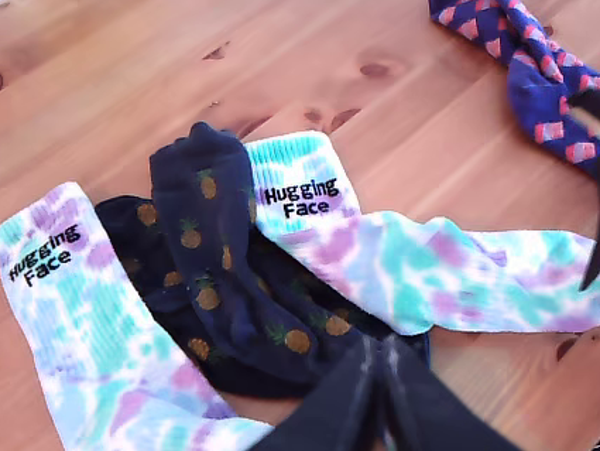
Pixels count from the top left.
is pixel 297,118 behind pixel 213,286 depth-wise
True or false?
true
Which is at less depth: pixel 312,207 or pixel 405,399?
Looks like pixel 405,399.
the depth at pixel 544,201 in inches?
Its depth is about 17.0 inches.
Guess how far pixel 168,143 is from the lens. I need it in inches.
19.7 inches from the camera.
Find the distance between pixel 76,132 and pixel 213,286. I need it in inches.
It's about 8.2 inches.
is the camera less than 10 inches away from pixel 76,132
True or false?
false
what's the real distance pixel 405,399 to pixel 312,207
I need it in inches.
It comes to 13.7 inches.
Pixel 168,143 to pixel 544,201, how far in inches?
About 11.1 inches, straight-line.
